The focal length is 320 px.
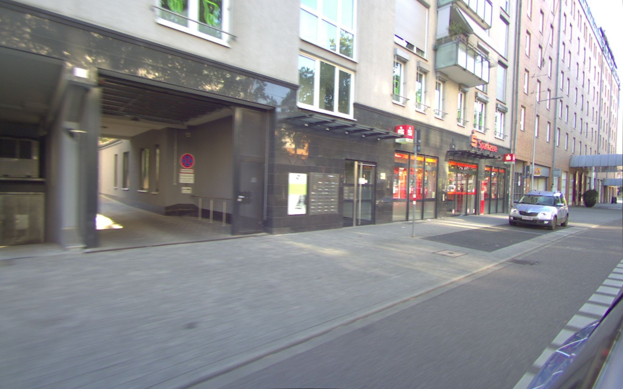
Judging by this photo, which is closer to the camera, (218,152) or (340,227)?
(340,227)

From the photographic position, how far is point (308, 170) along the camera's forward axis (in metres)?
10.1

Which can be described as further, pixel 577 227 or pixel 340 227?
pixel 577 227

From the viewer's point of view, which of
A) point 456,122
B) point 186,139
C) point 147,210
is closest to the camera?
point 186,139

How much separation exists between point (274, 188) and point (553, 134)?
31421mm

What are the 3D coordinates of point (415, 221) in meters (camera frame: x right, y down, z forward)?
(4.56, 1.23, 13.55)

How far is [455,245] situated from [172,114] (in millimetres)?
9755

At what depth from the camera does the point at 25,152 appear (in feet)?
45.8

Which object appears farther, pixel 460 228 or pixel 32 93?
pixel 460 228

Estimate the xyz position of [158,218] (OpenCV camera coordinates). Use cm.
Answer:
(-551, 100, 1192)

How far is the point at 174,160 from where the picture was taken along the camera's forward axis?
13.4m

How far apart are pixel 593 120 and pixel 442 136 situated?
4253 cm

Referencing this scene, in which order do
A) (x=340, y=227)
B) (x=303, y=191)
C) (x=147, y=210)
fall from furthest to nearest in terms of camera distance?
(x=147, y=210), (x=340, y=227), (x=303, y=191)

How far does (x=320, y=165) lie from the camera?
34.0ft

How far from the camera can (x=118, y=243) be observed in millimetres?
7083

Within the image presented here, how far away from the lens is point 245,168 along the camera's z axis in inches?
358

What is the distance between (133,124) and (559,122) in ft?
117

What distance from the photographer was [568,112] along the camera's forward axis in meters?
33.2

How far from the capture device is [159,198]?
45.4ft

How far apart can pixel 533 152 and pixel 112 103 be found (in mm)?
28636

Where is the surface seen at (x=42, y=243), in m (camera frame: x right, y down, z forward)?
(-6.28, 1.20, 7.64)

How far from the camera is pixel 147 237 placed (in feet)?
25.8

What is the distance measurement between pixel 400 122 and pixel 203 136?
8.03 metres
